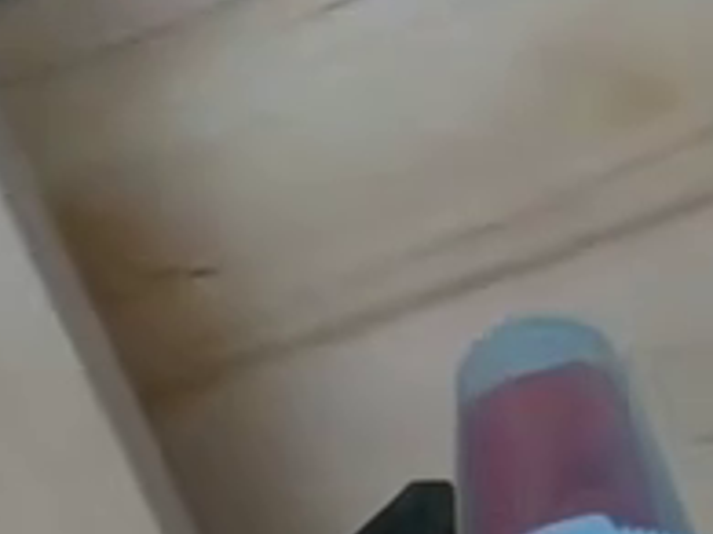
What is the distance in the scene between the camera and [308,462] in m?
0.261

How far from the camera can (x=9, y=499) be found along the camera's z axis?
231 mm

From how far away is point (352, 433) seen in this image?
0.257m

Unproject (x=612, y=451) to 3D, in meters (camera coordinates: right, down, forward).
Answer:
(0.024, 0.018, 0.107)

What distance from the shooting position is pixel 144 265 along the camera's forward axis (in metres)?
0.256

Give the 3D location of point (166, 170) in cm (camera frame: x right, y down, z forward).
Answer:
(-3.9, -2.0, 25.0)

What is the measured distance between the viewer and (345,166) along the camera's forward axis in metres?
0.240

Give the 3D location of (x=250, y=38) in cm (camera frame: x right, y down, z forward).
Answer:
(-2.1, -4.6, 23.8)

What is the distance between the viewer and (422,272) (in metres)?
0.243

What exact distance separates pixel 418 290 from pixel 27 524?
9.2 centimetres

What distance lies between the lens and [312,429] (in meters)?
0.259

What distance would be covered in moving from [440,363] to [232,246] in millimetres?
51

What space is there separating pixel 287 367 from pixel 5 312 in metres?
0.063

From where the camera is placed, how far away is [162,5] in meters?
0.242

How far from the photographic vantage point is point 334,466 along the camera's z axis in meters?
0.260

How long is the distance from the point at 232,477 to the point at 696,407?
0.106 metres

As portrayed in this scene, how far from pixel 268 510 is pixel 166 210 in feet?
0.238

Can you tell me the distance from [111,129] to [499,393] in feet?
0.468
